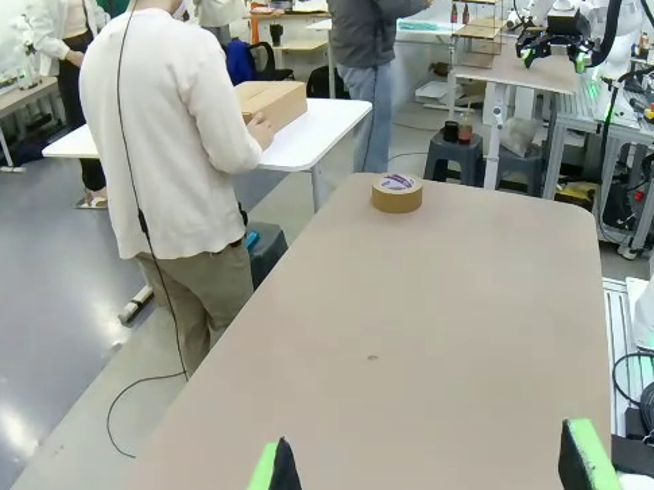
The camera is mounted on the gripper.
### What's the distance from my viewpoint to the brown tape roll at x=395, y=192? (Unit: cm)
That's 100.3 centimetres.

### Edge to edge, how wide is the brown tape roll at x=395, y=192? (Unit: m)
Around 0.106 metres across.

